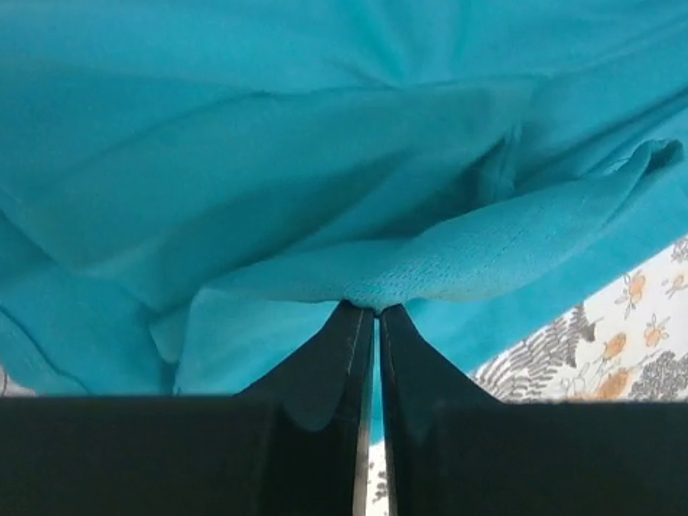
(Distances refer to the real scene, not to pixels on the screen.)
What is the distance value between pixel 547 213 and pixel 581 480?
179 millimetres

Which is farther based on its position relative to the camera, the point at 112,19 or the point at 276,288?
the point at 276,288

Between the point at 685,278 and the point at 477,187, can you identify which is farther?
the point at 685,278

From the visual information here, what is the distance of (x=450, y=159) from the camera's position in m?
0.212

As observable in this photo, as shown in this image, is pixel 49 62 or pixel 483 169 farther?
pixel 483 169

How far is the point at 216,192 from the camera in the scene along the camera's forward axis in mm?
183

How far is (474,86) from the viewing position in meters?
0.205

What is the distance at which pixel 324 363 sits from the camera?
0.305 feet

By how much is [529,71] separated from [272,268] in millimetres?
123

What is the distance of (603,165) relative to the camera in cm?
24.9

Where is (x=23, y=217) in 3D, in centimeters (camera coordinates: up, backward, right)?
(1.1, -16.0, -8.8)

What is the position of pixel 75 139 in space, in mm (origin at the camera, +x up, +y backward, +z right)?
(33, -158, -73)

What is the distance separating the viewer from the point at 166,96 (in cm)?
16.2

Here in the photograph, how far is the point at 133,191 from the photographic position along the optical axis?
17.1 cm

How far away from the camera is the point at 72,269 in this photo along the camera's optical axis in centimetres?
17.3

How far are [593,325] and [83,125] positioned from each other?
0.281 metres

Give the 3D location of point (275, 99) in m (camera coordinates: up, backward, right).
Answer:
(0.050, -0.178, -0.021)

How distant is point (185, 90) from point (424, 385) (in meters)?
0.119

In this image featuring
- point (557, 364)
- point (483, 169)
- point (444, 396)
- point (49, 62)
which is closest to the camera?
point (444, 396)

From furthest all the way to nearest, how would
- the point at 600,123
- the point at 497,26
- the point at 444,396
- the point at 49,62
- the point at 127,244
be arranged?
the point at 600,123, the point at 497,26, the point at 127,244, the point at 49,62, the point at 444,396

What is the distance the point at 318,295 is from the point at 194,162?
0.056m

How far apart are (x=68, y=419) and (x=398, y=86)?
17.6cm

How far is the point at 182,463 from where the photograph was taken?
0.105 feet
